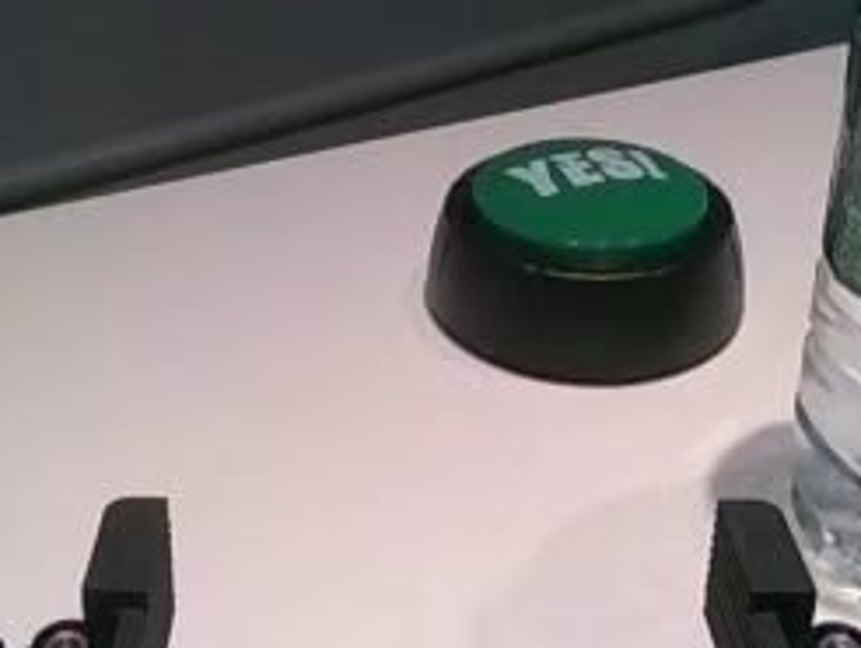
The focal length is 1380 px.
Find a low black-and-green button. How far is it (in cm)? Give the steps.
Pixel: (586, 253)
Endpoints: (432, 259), (740, 259)
Span in pixels = 740 - 432 = 308 px
Physical span: about 7.9 cm
Depth = focal length * physical span / span in pixels = 1380 * 7.9 / 308 = 35.4 cm
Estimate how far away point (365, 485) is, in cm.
31.4
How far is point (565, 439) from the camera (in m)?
0.33
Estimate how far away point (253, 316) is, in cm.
38.1
